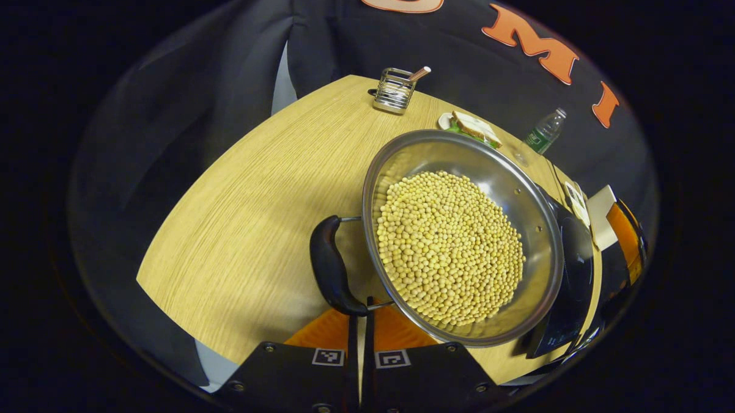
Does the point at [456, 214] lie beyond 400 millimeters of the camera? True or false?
false
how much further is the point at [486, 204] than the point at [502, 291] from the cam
around 70 millimeters
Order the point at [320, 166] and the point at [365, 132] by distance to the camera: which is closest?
the point at [320, 166]
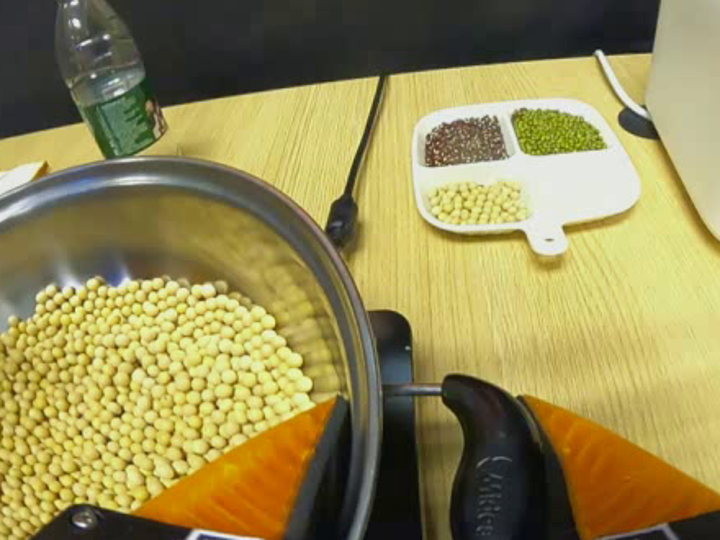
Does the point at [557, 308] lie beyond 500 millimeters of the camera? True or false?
false
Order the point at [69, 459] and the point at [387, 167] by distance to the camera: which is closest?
the point at [69, 459]
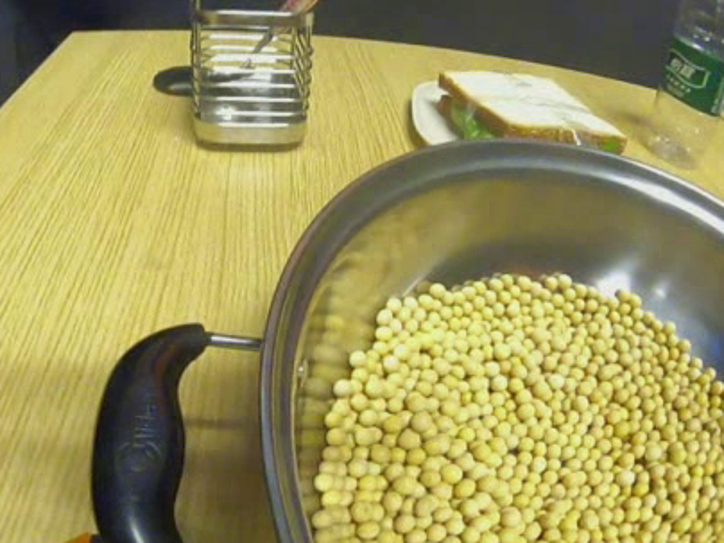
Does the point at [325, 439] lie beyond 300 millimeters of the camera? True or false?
false
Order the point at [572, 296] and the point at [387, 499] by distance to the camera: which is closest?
the point at [387, 499]
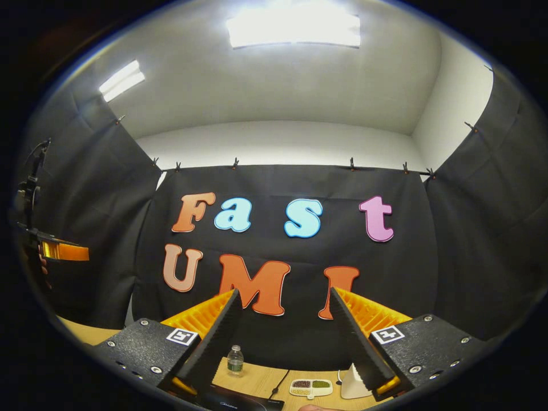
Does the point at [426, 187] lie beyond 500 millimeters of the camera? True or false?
true
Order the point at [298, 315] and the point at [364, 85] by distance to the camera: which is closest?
the point at [298, 315]
